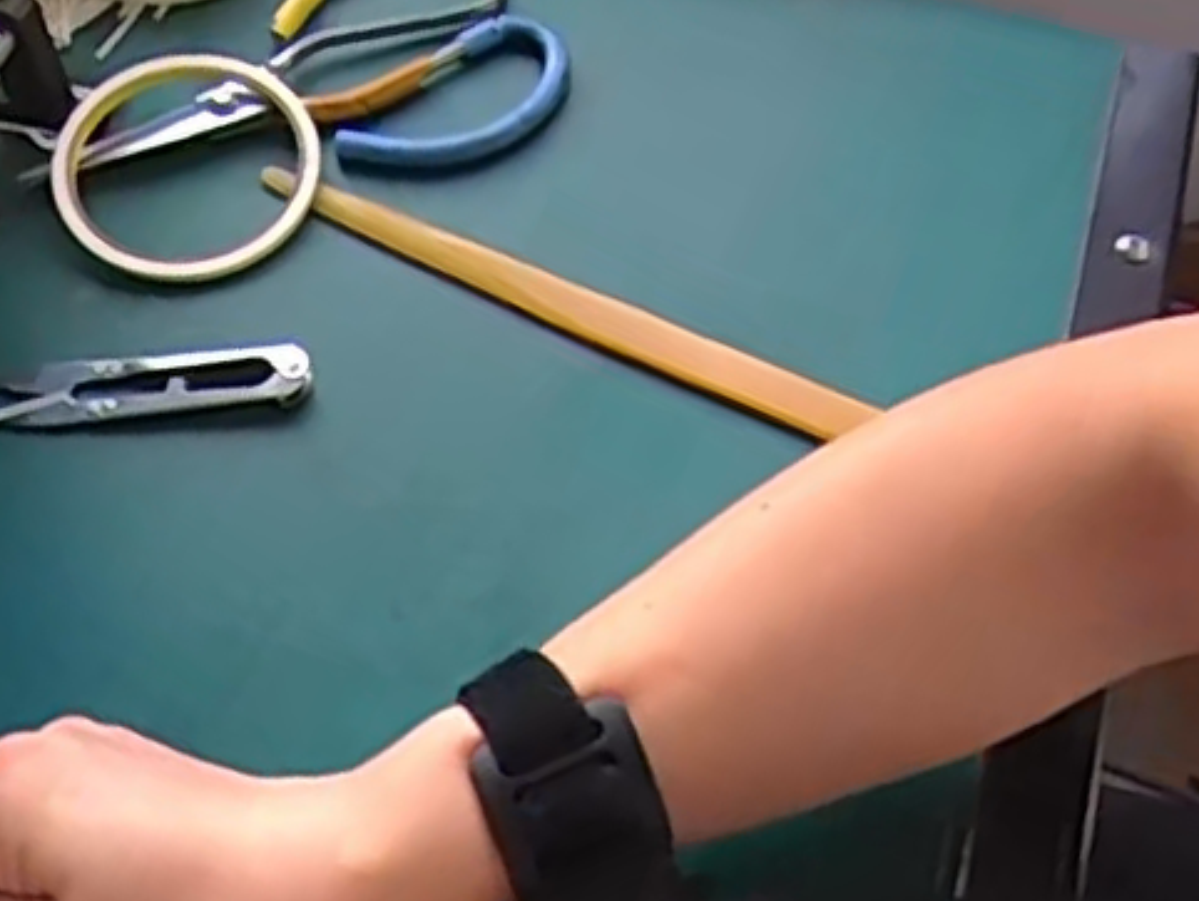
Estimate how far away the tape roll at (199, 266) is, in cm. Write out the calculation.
Opposite edges: (50, 169), (322, 169)
Physical span ≈ 9.3 cm
Span in the image = 322 - 50 = 272 px
Focal length ≈ 1430 px
Depth = focal length × physical span / span in the image = 1430 × 9.3 / 272 = 48.9 cm
